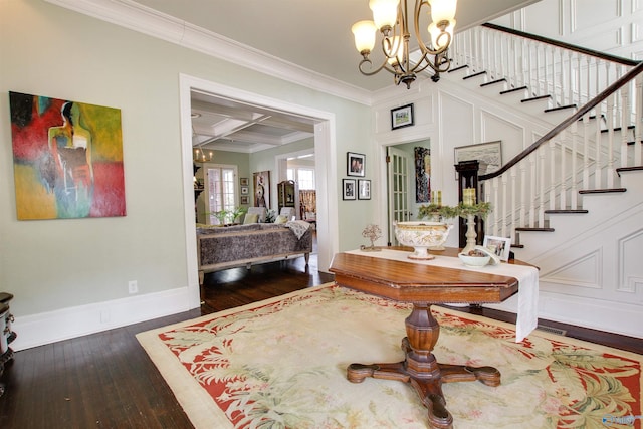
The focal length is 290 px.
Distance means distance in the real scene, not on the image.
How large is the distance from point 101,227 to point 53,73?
4.16 feet

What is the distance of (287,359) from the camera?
6.45 ft

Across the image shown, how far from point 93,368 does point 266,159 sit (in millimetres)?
7516

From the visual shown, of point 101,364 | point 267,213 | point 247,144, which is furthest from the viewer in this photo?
point 247,144

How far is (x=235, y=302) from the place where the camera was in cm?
316

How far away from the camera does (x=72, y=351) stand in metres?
2.15

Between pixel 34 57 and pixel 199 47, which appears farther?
pixel 199 47

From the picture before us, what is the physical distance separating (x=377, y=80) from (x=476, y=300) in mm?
3863

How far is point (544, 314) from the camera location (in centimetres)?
262

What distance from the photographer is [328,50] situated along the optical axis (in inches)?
134

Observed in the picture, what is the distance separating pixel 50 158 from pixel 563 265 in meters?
4.33

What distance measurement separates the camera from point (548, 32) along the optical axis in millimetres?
4375

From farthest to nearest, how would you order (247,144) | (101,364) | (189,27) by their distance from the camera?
1. (247,144)
2. (189,27)
3. (101,364)

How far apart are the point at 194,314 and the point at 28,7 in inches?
111

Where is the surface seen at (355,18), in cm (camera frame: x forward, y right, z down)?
(281, 33, -190)

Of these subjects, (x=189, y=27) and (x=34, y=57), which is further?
(x=189, y=27)

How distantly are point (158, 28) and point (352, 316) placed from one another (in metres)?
3.28

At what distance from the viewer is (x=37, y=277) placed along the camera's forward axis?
225cm

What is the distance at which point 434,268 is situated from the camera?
1548 millimetres

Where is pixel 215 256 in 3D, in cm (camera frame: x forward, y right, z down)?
(396, -145, 58)

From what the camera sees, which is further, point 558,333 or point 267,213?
point 267,213

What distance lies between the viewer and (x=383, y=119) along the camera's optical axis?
15.7 ft

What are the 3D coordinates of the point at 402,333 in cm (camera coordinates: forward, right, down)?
(231, 65, 95)
